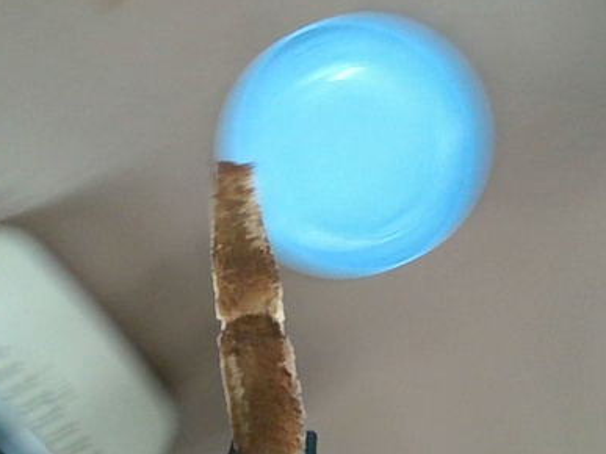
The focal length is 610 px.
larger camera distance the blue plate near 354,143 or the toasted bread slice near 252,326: the blue plate
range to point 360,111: 0.48m
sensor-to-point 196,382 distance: 0.54m
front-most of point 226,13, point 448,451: point 226,13
